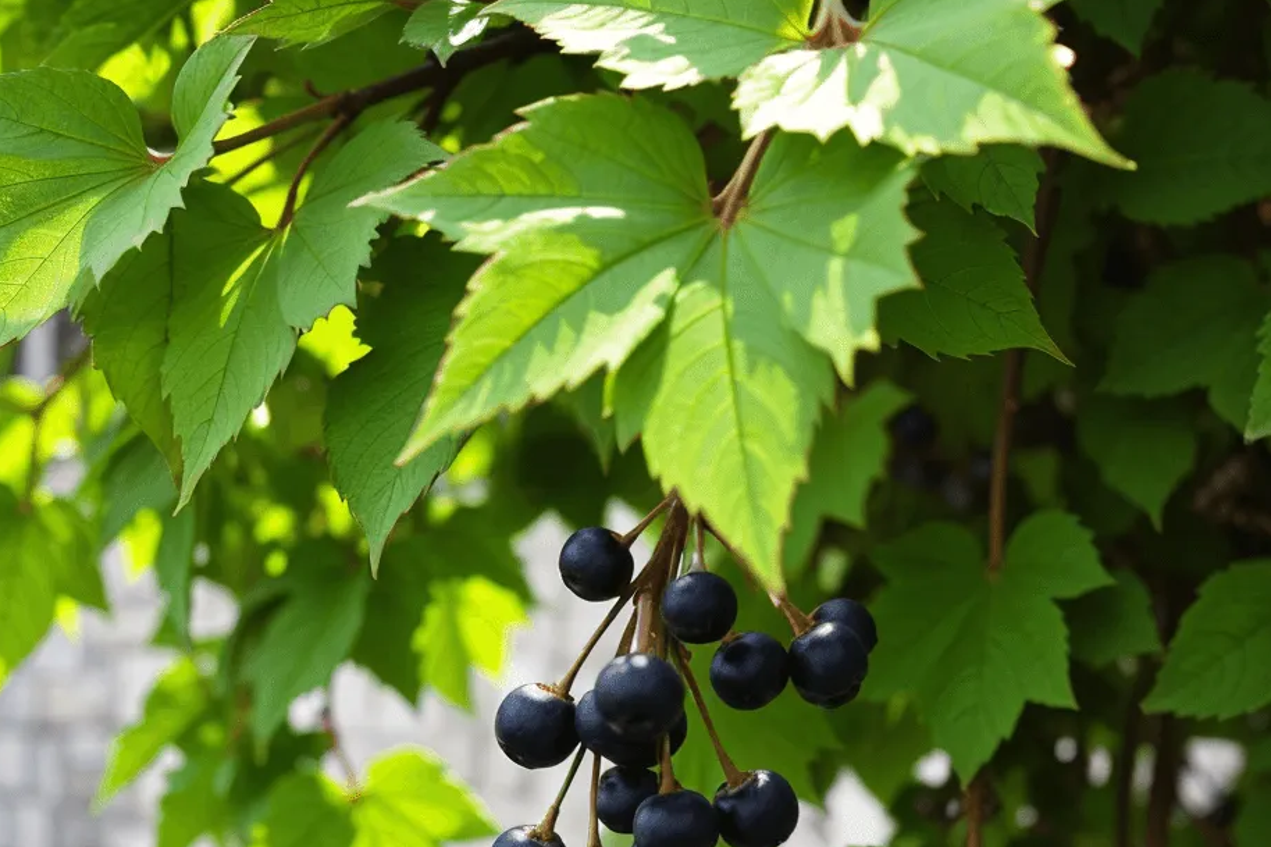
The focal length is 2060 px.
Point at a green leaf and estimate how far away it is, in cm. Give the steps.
Position in the image: (669, 280)
Endpoints: (378, 199), (875, 344)
Span in the image = sqrt((875 - 378)**2 + (344 - 199)**2) = 518 px
Physical span ~ 7.1 cm
Distance from the camera = focal length * physical span / span in the image = 2060 * 7.1 / 518 = 28.2 cm
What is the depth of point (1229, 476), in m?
0.47
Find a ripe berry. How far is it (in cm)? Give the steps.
Position in the image: (616, 741)
Endpoints: (576, 722), (675, 751)
Span in the image = sqrt((675 - 576)**2 + (751 - 722)**2) = 103 px
Physical span ~ 1.6 cm
Distance from the camera = focal length * physical span / span in the image = 2060 * 1.6 / 103 = 32.0 cm
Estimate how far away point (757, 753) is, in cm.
40.6
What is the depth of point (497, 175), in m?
0.29
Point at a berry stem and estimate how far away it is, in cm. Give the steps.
Position in the image: (709, 721)
Endpoints: (675, 643), (736, 787)
Span in the image = sqrt((736 - 675)**2 + (787 - 643)**2) = 156 px
Physical span ~ 2.6 cm
Distance from the camera = focal length * physical span / span in the image = 2060 * 2.6 / 156 = 34.3 cm
